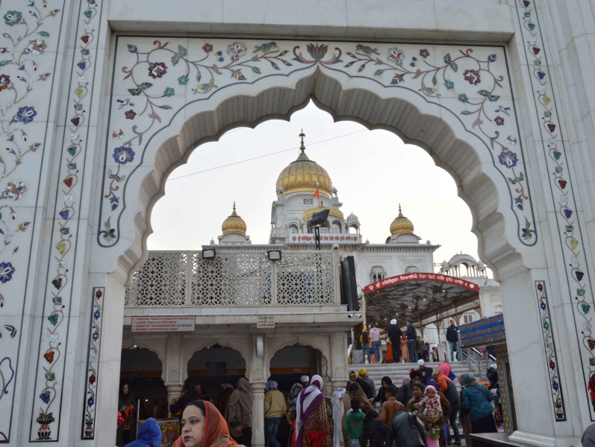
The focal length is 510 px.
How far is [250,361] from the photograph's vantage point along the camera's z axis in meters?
9.55

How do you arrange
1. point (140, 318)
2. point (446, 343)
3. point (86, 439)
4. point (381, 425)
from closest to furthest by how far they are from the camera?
point (86, 439) → point (381, 425) → point (140, 318) → point (446, 343)

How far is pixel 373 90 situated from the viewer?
4059 mm

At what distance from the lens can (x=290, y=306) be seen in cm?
928

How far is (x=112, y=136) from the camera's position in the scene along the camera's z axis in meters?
3.78

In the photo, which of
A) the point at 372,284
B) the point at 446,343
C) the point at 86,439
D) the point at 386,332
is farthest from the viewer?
the point at 446,343

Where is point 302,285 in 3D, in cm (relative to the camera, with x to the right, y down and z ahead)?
(10, 116, 957)

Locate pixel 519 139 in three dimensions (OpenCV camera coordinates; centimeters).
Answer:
(176, -67, 403)

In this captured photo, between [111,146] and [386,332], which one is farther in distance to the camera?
[386,332]

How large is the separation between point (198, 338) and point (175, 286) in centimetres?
119

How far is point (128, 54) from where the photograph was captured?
4.01 meters

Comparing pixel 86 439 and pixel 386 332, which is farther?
pixel 386 332

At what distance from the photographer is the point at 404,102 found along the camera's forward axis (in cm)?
408

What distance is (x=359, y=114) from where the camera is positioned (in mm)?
4431

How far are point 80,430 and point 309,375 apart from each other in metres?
9.20

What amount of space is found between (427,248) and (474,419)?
2821 centimetres

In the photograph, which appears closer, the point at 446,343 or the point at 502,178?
the point at 502,178

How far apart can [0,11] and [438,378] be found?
5.64 m

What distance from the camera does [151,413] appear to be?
11.2m

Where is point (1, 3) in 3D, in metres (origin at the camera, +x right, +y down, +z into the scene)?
(-2.22, -1.65, 3.84)

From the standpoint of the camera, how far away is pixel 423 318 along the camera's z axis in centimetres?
1846

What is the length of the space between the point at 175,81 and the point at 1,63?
122 cm

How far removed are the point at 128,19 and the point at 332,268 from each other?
21.5 feet
